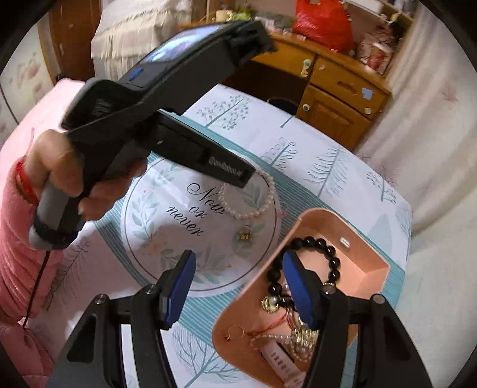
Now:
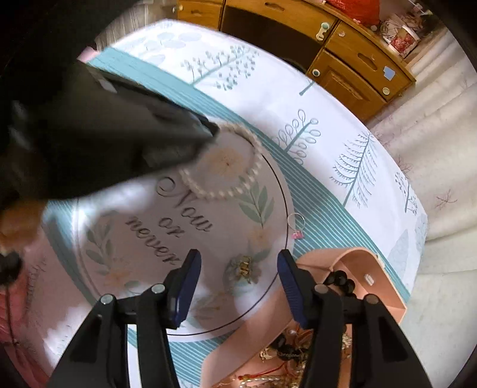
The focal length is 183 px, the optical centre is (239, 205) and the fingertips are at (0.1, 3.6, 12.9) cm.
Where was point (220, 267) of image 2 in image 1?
[230, 236]
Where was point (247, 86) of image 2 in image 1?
[243, 125]
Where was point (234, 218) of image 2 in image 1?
[239, 206]
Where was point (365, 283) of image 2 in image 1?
[342, 246]
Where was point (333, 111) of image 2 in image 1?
[308, 135]
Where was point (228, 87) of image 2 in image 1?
[230, 127]
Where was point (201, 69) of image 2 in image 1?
[211, 115]
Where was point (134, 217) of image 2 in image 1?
[172, 207]
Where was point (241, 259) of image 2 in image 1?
[245, 231]
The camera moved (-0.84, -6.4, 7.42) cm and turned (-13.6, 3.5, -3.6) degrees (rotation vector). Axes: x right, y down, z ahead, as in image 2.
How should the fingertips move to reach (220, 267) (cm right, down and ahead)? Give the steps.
Same point in image 1: (230, 236)
Lens distortion: small
Corrected for the turn = (230, 236) rotated by (13.6, -3.5, 3.6) degrees = (218, 191)
Parallax in y = 191 − 267 = -76 px
Pixels from centre = 191 − 205 = -14 px
Depth = (focal length × move down − pixels from centre × move ahead) / parallax = (183 × (-6.4) − (-14) × 7.42) / (-76) = (-1171.2 − (-103.88)) / (-76) = -1067.32 / (-76) = 14.0 cm
Right of the camera ≈ -1.5 cm
Down from the camera ≈ 5.0 cm
Offset = (right, down, depth) − fingertips = (-1.5, 5.0, 14.0) − (0.1, 3.6, 12.9) = (-1.6, 1.4, 1.1) cm
Would closing now pinch that exact spot? maybe
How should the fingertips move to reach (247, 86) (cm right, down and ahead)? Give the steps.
Same point in image 1: (243, 125)
Lens distortion: too large to triangulate
Depth ≈ 18.1 cm
Right of the camera ≈ 1.0 cm
Down from the camera ≈ -13.9 cm
Offset = (right, down, depth) − fingertips = (1.0, -13.9, 18.1) − (0.1, 3.6, 12.9) = (0.9, -17.5, 5.2) cm
Would closing now pinch that exact spot? no
